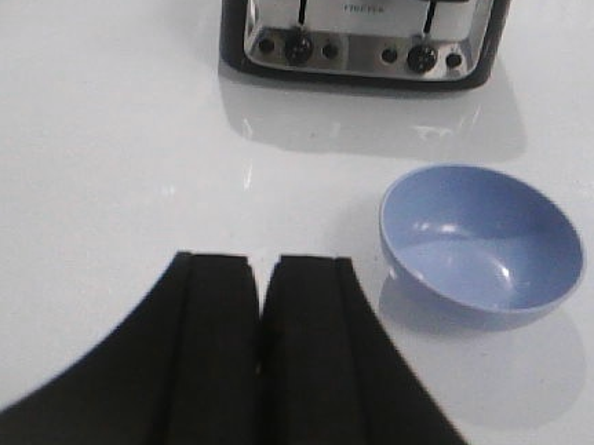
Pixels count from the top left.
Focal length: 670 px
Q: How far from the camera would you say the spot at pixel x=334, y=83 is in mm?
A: approx. 648 millimetres
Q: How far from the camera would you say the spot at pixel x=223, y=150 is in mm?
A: approx. 583 millimetres
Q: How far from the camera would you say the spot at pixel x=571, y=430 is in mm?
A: approx. 436 millimetres
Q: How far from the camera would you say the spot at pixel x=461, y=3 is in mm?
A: approx. 585 millimetres
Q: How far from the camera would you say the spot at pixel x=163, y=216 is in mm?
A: approx. 524 millimetres
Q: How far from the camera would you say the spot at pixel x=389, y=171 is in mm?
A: approx. 583 millimetres
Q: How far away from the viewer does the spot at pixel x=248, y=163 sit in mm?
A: approx. 575 millimetres
